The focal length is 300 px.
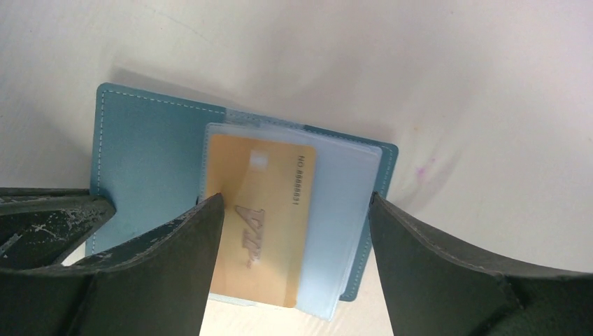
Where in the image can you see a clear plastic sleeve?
[343,210]

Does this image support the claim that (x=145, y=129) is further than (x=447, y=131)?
No

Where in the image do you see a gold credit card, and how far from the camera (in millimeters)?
(262, 210), 156 millimeters

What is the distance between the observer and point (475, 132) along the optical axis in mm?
188

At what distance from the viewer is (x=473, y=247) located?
0.085 m

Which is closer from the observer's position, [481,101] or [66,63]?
[66,63]

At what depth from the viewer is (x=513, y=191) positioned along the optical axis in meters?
0.203

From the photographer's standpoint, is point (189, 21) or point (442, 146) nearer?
point (189, 21)

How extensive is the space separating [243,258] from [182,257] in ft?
0.224

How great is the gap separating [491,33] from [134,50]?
0.198 meters

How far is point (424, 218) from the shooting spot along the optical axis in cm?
19.5

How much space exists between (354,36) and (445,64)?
58mm

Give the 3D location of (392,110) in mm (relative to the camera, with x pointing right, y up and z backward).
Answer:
(55, 34, -176)

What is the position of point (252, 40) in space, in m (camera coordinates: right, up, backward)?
(-0.024, 0.065, -0.154)

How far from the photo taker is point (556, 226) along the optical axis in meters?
0.216

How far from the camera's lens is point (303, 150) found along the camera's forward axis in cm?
15.4

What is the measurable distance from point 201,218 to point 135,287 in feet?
0.150

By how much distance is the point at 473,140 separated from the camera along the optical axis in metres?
0.189

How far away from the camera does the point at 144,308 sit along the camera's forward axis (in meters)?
0.071
